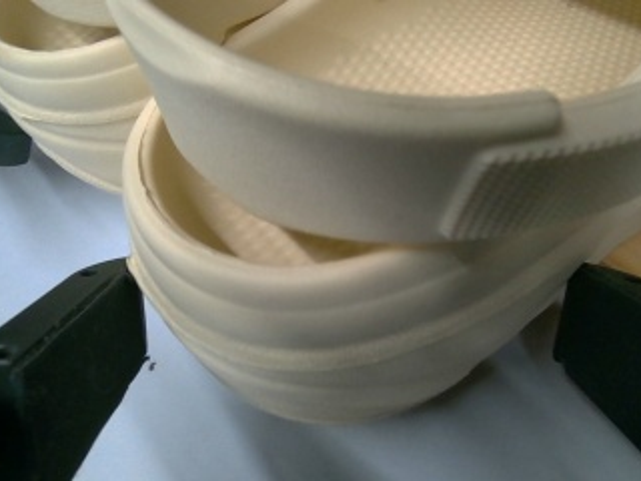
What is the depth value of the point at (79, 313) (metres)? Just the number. 0.067
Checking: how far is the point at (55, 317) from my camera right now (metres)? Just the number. 0.065
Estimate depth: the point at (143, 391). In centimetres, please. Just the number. 12.4
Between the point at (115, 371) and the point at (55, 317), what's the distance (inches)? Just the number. 0.7
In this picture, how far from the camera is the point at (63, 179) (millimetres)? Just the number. 173
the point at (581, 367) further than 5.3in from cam no
